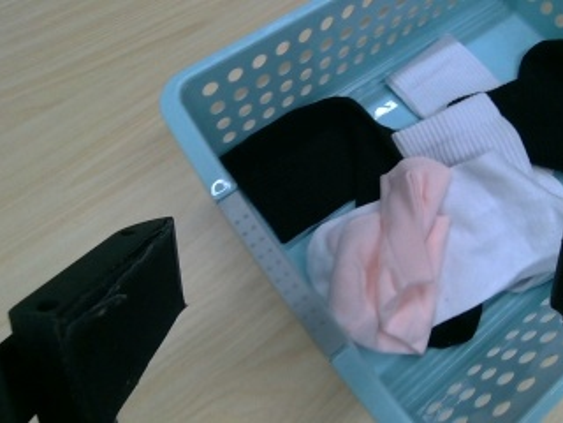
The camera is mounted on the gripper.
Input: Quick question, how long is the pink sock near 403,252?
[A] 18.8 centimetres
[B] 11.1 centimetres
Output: [B]
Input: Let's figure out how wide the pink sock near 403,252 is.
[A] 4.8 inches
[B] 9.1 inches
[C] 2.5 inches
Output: [C]
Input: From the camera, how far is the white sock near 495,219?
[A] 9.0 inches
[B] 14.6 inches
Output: [A]
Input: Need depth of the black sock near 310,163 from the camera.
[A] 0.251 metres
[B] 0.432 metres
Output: [A]
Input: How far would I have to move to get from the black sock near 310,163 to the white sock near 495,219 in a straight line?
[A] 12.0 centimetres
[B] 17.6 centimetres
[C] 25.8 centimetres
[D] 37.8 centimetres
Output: [A]
